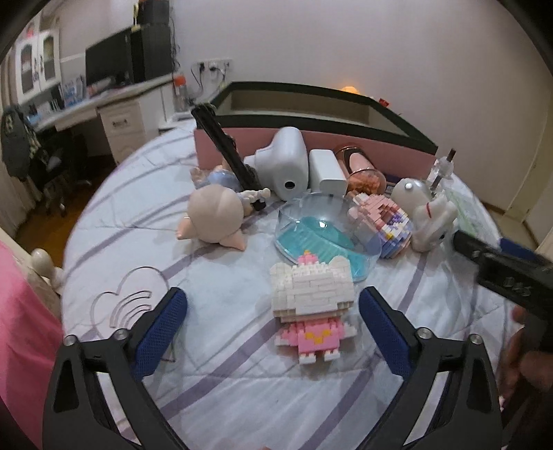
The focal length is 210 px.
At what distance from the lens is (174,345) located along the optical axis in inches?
3.66

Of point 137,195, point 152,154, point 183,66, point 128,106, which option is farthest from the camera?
point 183,66

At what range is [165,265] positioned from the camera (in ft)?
0.417

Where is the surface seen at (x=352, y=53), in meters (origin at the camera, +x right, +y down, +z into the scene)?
(0.510, -1.105, 0.937)

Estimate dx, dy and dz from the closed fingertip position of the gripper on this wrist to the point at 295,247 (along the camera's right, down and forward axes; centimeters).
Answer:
(1.7, -2.2, 1.5)

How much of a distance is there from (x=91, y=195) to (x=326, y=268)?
6.065 feet

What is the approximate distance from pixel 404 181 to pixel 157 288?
21.2 cm

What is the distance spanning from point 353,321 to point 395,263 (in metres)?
0.063

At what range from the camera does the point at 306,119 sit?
0.179 m

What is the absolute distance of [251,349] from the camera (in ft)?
0.319

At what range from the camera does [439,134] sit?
47.30 inches

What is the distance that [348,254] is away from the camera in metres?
0.143

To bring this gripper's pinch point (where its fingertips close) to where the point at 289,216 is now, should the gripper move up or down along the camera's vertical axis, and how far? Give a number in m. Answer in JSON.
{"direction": "up", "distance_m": 0.043}

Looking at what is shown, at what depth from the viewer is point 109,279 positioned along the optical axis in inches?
4.45

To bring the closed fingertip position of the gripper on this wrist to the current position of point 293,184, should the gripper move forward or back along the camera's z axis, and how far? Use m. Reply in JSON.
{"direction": "forward", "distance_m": 0.040}

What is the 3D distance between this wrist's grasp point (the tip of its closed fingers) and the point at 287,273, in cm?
2.8

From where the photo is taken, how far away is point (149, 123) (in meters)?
0.936

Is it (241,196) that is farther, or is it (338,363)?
(241,196)

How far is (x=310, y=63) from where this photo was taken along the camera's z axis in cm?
103.8

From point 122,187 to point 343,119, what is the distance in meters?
0.392

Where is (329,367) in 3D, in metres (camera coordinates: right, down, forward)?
(0.031, 0.073, 0.092)

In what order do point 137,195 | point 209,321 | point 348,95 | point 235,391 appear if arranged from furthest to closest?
point 348,95
point 137,195
point 209,321
point 235,391

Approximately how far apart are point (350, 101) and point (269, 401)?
46.5cm

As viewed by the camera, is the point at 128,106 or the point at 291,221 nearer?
the point at 291,221

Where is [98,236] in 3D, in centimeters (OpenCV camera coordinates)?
(-14.6, 0.7, 13.7)

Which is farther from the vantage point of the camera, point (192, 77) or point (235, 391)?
point (192, 77)

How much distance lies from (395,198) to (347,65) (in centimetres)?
137.0
